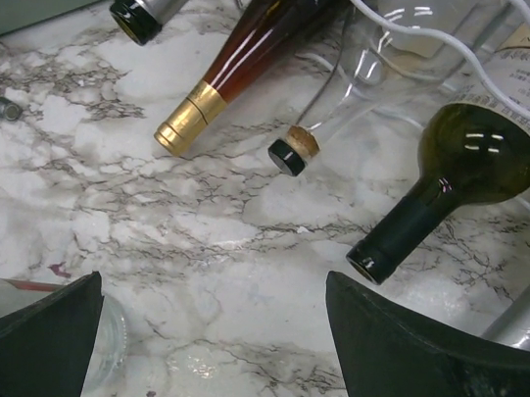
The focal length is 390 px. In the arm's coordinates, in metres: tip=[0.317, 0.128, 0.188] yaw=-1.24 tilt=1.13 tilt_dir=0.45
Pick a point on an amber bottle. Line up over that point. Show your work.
Amber bottle: at (275, 24)
Where the gripper would land: (274, 308)
Offset right in the image ~ 0.020 m
Offset up in the image ~ 0.211 m
Image right, in the arm's axes = (cos(yaw), sin(yaw)) = (cos(-1.24), sin(-1.24)) = (0.325, -0.946)
Image up, in the arm's axes = (-sin(yaw), cos(yaw)) = (0.946, 0.325)
Move = offset right * image right + offset up * image up = 0.020 * (0.325, -0.946) + 0.211 * (0.946, 0.325) = (0.206, 0.050) m
Target = tip + move = (0.317, 0.128) + (0.206, 0.050) = (0.523, 0.178) m
Distance to move = sqrt(0.206**2 + 0.050**2) = 0.212 m
Lined up before the move (within 0.02 m)? 0.212 >= 0.02, so no
